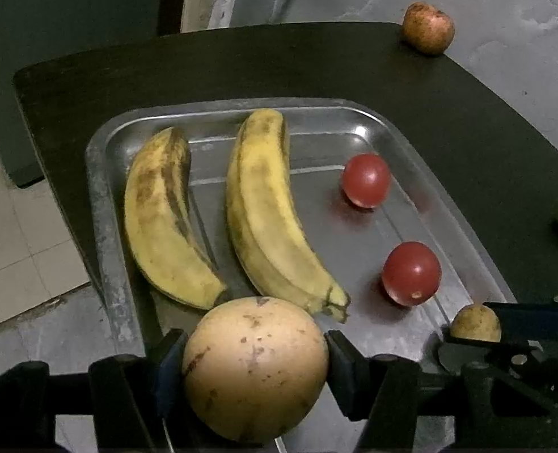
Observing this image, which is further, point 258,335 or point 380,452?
point 258,335

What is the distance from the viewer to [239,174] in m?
0.198

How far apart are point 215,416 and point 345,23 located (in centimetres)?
44.9

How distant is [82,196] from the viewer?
0.204 metres

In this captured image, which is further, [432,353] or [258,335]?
[432,353]

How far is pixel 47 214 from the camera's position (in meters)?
1.030

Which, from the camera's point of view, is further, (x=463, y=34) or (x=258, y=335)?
(x=463, y=34)

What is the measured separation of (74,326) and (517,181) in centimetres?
91.7

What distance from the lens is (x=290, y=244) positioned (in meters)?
0.178

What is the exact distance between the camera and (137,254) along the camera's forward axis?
170 mm

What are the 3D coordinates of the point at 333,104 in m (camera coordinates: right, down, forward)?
(0.038, -0.085, 0.283)

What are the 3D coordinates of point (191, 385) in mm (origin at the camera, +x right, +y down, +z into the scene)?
(-28, 52, 128)

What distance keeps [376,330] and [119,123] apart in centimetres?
18.0

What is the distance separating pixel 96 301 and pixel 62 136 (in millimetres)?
802

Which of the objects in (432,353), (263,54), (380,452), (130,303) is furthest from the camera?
(263,54)

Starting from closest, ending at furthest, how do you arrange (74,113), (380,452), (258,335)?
(380,452) < (258,335) < (74,113)

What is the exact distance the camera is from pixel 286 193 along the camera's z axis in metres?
0.195

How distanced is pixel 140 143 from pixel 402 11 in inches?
17.42

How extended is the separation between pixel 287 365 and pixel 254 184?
0.093 m

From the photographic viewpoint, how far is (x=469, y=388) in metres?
0.086

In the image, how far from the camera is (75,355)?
0.835 metres

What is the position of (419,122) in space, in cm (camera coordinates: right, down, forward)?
(12.2, -9.0, 34.2)

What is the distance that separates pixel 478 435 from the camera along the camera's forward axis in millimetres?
64
